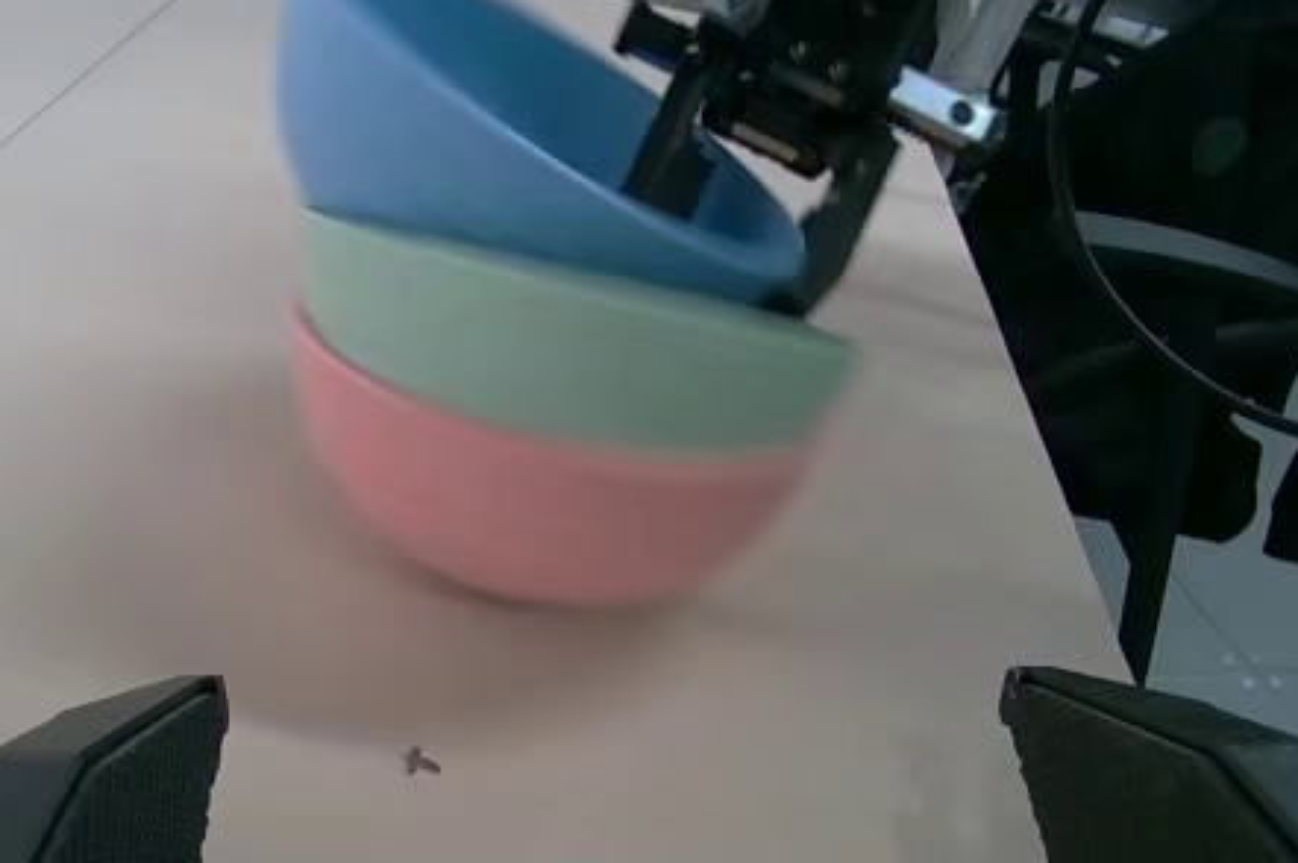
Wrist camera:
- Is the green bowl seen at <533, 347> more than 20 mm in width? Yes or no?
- yes
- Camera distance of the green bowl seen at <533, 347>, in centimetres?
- approx. 22.6 cm
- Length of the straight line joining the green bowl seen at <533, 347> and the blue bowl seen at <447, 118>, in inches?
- approx. 1.8 in
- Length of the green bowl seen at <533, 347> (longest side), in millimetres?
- approx. 116 mm
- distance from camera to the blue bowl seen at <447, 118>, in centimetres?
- approx. 21.4 cm
